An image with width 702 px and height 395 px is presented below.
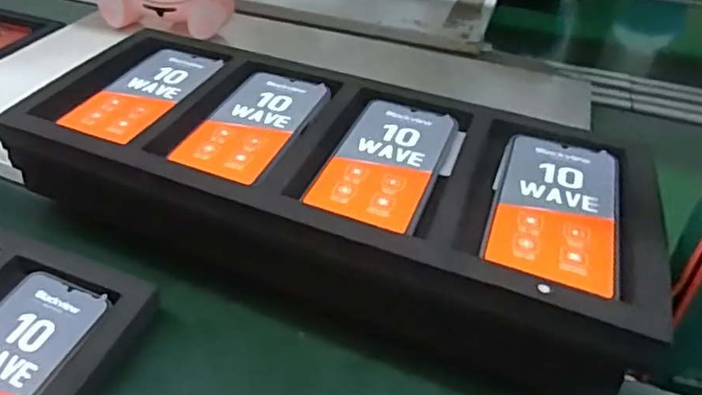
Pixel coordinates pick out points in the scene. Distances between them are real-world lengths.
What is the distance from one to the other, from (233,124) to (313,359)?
0.195 meters

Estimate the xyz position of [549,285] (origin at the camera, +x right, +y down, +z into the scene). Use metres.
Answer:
(0.112, 0.049, 0.392)

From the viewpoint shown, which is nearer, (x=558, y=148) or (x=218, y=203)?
(x=218, y=203)

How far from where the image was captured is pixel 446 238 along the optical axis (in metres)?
0.414

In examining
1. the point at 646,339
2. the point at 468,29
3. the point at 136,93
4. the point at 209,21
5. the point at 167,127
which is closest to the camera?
the point at 646,339

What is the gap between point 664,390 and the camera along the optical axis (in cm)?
48.6

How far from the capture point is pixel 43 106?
497 millimetres

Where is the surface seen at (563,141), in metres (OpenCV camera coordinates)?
(0.169, -0.048, 0.539)

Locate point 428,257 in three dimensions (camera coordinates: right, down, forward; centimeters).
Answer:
(4.5, 3.5, 40.0)

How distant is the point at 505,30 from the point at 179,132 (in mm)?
721

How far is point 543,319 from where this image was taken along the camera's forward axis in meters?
0.391

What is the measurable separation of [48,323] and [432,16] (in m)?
0.747

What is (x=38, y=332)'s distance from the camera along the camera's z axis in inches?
16.83

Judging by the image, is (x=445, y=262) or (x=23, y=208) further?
(x=23, y=208)

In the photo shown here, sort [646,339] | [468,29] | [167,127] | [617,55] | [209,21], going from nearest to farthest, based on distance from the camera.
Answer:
[646,339] < [167,127] < [209,21] < [468,29] < [617,55]

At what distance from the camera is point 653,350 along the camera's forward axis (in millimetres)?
376

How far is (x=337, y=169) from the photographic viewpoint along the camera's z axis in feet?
1.566

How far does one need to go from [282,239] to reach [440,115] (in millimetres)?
203

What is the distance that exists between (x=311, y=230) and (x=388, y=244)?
50mm

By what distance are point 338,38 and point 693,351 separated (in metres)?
0.609

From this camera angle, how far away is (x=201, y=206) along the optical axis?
43.4 centimetres

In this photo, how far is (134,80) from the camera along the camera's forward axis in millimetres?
552

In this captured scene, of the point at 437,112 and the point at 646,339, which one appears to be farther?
the point at 437,112
